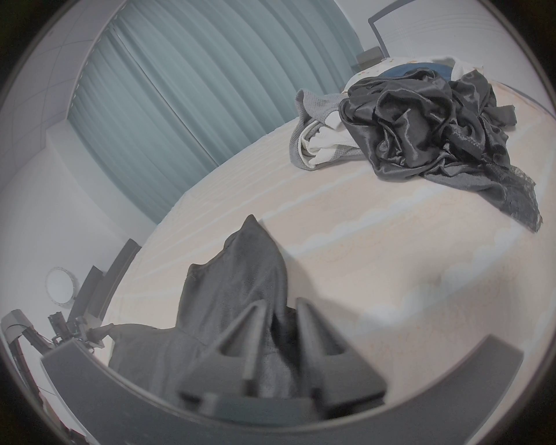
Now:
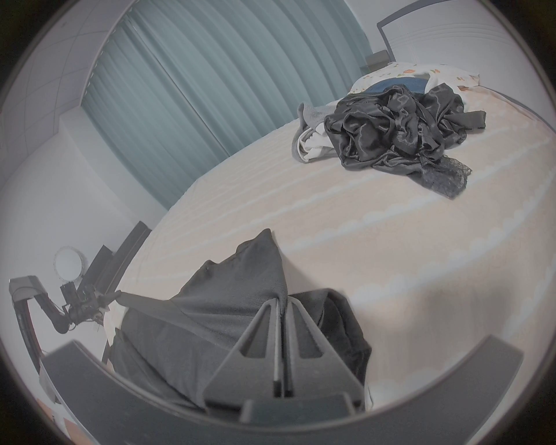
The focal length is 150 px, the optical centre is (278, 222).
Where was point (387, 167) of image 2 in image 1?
[446, 177]
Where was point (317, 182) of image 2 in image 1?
[337, 201]
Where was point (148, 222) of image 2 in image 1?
[138, 239]
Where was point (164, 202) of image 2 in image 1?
[153, 217]
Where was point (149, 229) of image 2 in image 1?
[139, 246]
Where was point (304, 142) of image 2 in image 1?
[308, 142]
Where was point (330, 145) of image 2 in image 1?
[350, 143]
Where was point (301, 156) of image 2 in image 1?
[305, 161]
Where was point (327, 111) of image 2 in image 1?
[336, 99]
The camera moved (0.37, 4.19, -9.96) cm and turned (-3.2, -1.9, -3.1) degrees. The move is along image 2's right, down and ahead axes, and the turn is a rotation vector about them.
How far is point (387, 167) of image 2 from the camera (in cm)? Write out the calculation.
Same point in image 1: (446, 177)
Lens distortion: too large to triangulate
Depth by eye ~ 18.1 cm
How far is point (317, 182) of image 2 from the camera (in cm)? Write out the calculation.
Same point in image 1: (337, 201)
Lens distortion: small
Without the rotation = (337, 201) rotated by (3.2, 1.9, 3.1) degrees = (345, 195)
Shift in x = 345 - 317 = 28 px
Pixels from centre = 345 - 278 = 67 px
Depth = (focal length * move right - pixels from centre * move ahead) / shift = (150 * 0.37 - 67 * (-9.96)) / 28 = (55.5 - (-667.32)) / 28 = 722.82 / 28 = 25.8 cm
